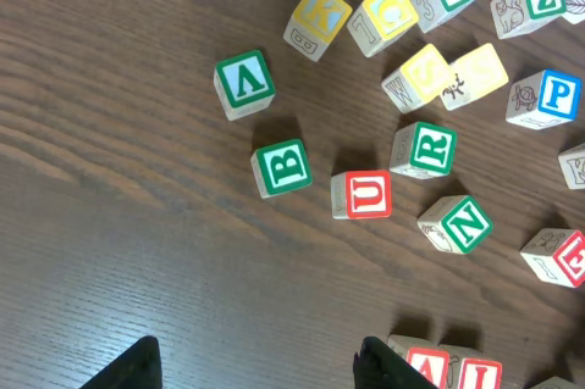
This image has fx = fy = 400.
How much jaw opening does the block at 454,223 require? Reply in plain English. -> Maybe 3.9cm.
